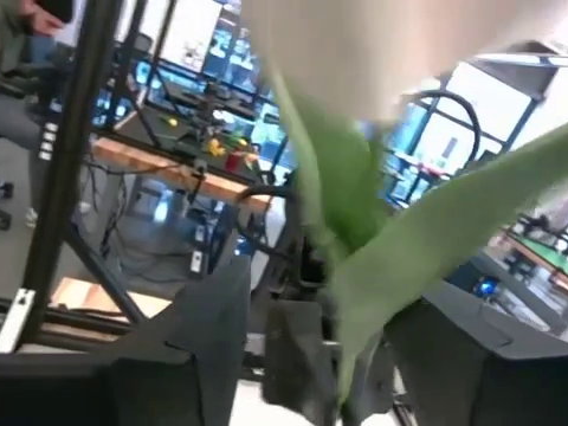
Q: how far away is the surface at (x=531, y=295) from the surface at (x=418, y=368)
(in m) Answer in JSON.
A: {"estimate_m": 3.73}
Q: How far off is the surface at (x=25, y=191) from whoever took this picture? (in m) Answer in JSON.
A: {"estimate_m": 2.43}
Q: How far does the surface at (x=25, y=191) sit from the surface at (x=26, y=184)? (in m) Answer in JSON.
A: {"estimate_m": 0.10}
